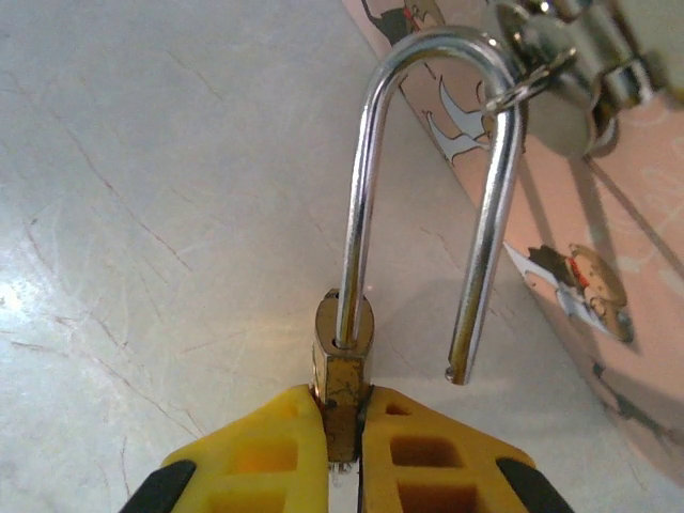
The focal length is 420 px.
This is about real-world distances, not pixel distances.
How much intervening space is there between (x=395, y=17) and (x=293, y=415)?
8.6 centimetres

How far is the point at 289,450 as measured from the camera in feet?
0.23

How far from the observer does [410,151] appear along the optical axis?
11.0cm

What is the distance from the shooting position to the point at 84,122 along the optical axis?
0.10m

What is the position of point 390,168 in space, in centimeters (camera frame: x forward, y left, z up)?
(10.9, -1.4, 2.3)

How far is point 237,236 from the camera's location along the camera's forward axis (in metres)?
0.11

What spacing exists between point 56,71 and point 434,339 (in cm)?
11.6

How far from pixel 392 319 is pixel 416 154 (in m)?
0.04

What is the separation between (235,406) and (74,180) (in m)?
0.07

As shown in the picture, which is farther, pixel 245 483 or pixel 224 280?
pixel 224 280

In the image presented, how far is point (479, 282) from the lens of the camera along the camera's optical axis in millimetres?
66

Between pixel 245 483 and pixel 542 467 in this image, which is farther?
pixel 542 467

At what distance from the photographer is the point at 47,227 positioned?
103 mm

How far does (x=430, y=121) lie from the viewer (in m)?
0.10

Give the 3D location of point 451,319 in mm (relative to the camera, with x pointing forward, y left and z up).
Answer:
(115, -31, -17)

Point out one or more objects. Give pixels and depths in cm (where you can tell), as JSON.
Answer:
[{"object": "pink tin", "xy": [557, 246]}, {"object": "thin wire key ring", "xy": [528, 86]}, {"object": "padlock", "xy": [342, 369], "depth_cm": 8.3}, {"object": "bench", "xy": [128, 192], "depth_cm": 10.4}]

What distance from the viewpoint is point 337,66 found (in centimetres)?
10.6

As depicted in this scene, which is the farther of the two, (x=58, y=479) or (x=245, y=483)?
(x=58, y=479)
